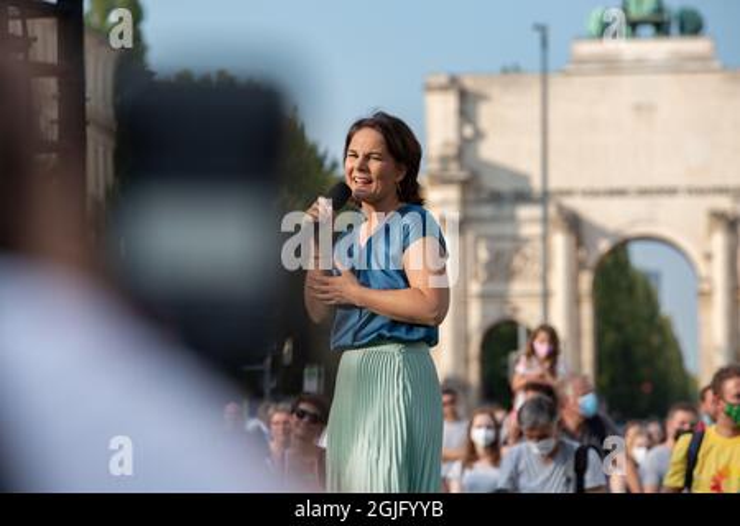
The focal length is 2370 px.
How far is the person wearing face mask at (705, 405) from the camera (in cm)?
1306.2
